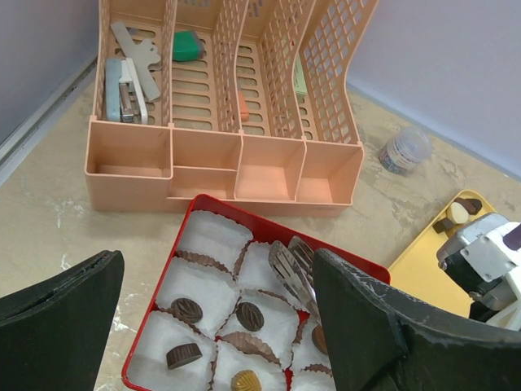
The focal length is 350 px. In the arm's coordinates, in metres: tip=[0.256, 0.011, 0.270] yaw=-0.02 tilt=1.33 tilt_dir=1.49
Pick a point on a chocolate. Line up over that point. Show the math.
Chocolate: at (185, 353)
Spot straight below the gripper: (162, 331)
Gap right in the image ≈ 0.023 m
Gap up in the image ≈ -0.022 m
Image right, in the arm's axes = (cos(yaw), sin(yaw)) = (cos(-0.02), sin(-0.02)) = (1.000, -0.020)
Image up, in the arm's axes = (-sin(yaw), cos(yaw)) = (0.020, 1.000)
Move = gap right × image right + gap up × image up = 0.023 × (1.000, -0.020) + (-0.022) × (0.020, 1.000) = (0.023, -0.022) m
Target = tip + move = (0.256, 0.011) + (0.023, -0.022) = (0.279, -0.011) m
Distance to move = √(0.023² + (-0.022)²) = 0.032 m
Lined up to begin with (within 0.02 m)? 0.032 ≥ 0.02, so no
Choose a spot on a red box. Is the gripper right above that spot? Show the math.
Red box: at (269, 231)
Spot straight below the gripper: (162, 331)
Gap right in the image ≈ 0.109 m
Gap up in the image ≈ 0.110 m
Image right, in the arm's axes = (cos(yaw), sin(yaw)) = (cos(-0.02), sin(-0.02)) = (1.000, -0.020)
Image up, in the arm's axes = (-sin(yaw), cos(yaw)) = (0.020, 1.000)
Move = gap right × image right + gap up × image up = 0.109 × (1.000, -0.020) + 0.110 × (0.020, 1.000) = (0.111, 0.108) m
Target = tip + move = (0.256, 0.011) + (0.111, 0.108) = (0.367, 0.119) m
Distance to move = √(0.111² + 0.108²) = 0.155 m
Lined up (within 0.02 m)? 0.155 ≥ 0.02, so no
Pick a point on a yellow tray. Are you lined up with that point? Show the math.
Yellow tray: at (420, 278)
Spot straight below the gripper: (162, 331)
Gap right in the image ≈ 0.349 m
Gap up in the image ≈ 0.084 m
Image right, in the arm's axes = (cos(yaw), sin(yaw)) = (cos(-0.02), sin(-0.02)) = (1.000, -0.020)
Image up, in the arm's axes = (-sin(yaw), cos(yaw)) = (0.020, 1.000)
Move = gap right × image right + gap up × image up = 0.349 × (1.000, -0.020) + 0.084 × (0.020, 1.000) = (0.351, 0.077) m
Target = tip + move = (0.256, 0.011) + (0.351, 0.077) = (0.607, 0.088) m
Distance to move = √(0.351² + 0.077²) = 0.359 m
Lined up (within 0.02 m)? 0.359 ≥ 0.02, so no
